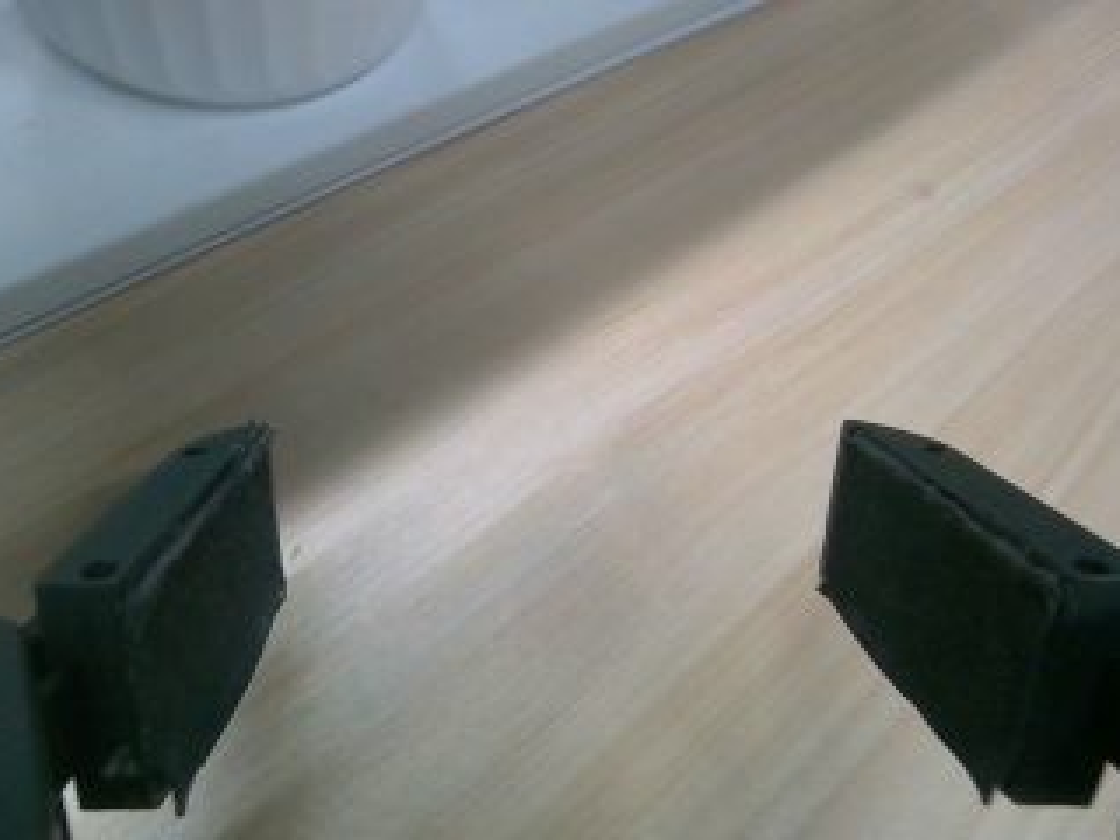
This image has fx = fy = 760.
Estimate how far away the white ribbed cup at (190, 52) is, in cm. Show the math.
Real size ≈ 6.2 cm
Edge pixels: (64, 52), (390, 52)
Size in the image = 390 - 64 = 326 px
Distance from the camera = focal length × real size / size in the image = 760 × 6.2 / 326 = 14.5 cm
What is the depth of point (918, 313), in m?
0.170
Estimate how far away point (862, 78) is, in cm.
21.0
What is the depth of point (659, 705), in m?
0.121
